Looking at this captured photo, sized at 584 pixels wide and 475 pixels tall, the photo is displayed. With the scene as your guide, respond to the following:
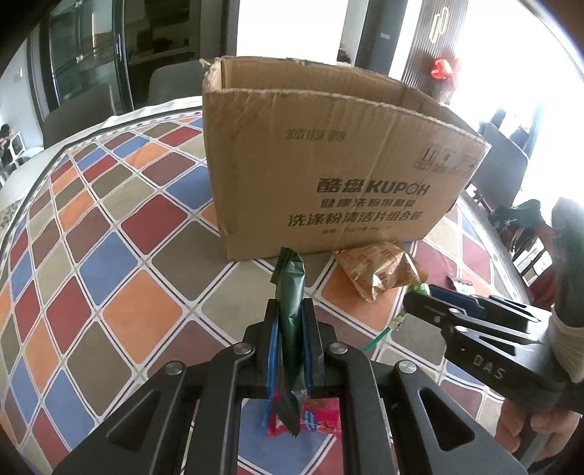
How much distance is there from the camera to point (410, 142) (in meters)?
0.118

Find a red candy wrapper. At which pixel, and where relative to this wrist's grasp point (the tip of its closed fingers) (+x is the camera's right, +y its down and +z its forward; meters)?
(321, 420), offset (0.020, 0.070, -0.024)

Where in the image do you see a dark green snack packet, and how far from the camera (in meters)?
(290, 314), 0.103 meters

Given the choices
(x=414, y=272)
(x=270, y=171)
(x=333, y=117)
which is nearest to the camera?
(x=333, y=117)

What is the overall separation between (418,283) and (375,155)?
0.114m

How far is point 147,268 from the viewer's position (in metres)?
0.188

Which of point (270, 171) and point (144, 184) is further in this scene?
point (144, 184)

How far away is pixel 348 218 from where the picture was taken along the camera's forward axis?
17.6 centimetres

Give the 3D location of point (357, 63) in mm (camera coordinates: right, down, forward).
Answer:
(1011, -2736, 2359)

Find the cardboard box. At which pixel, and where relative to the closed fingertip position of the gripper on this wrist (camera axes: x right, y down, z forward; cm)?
(329, 164), offset (2.4, -8.5, -0.3)

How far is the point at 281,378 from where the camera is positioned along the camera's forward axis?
0.093m

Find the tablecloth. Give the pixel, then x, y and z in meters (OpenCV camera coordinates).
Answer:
(120, 263), at (-0.175, 0.016, 0.185)

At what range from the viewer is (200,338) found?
159 mm

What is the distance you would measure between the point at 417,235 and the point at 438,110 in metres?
0.150

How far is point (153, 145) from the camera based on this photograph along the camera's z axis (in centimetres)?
31.7

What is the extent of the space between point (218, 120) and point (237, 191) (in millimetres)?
48

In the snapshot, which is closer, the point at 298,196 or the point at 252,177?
the point at 252,177

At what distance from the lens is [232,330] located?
168mm

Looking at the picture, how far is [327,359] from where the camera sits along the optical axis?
7.3 cm

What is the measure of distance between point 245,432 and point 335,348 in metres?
0.118

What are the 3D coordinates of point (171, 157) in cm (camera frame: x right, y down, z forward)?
(-18.4, -14.1, 29.4)
